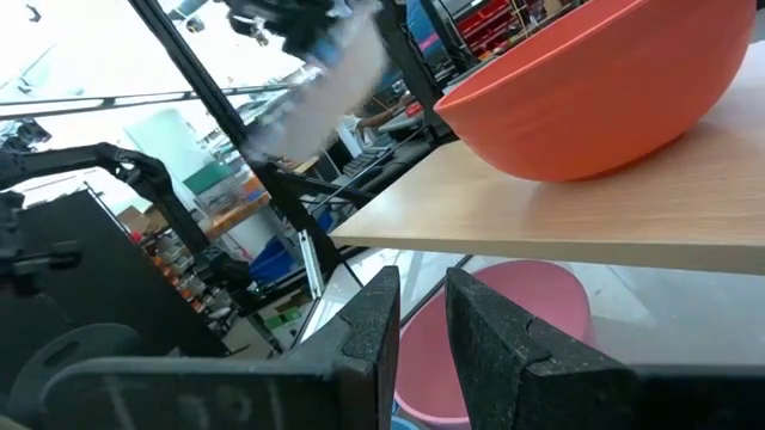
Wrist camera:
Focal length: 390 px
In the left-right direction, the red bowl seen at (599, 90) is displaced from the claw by 8 centimeters to the right.
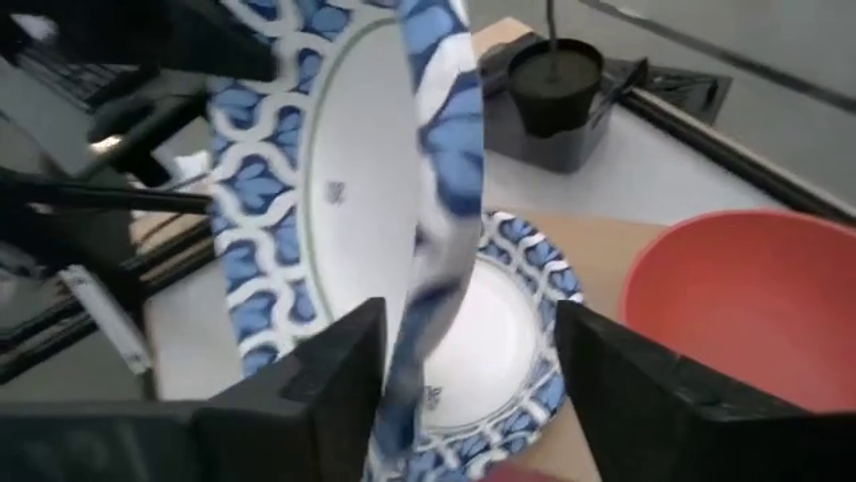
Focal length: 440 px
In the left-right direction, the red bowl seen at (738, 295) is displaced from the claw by 18 centimeters to the right.
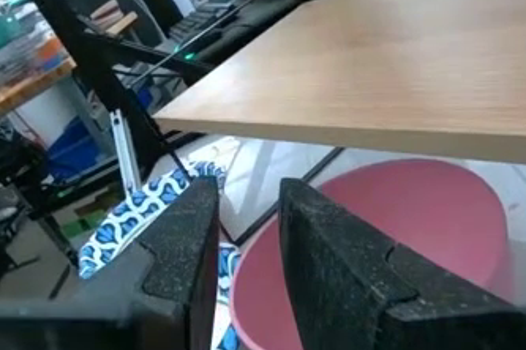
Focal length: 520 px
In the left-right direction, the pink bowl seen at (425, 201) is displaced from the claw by 12 centimeters to the right.
